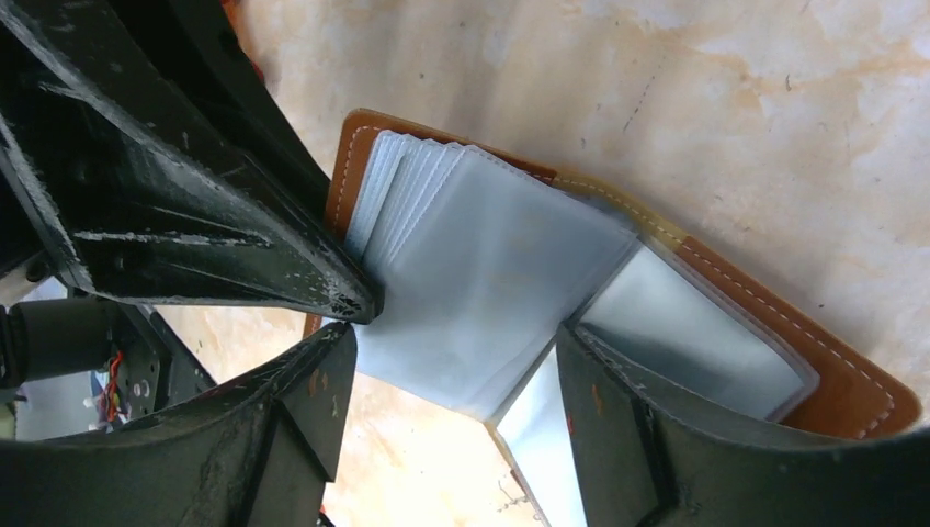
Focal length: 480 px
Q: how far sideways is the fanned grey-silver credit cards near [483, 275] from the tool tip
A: Right by 0.9 cm
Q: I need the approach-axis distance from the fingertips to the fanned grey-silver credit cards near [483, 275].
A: Approx. 0.6 cm
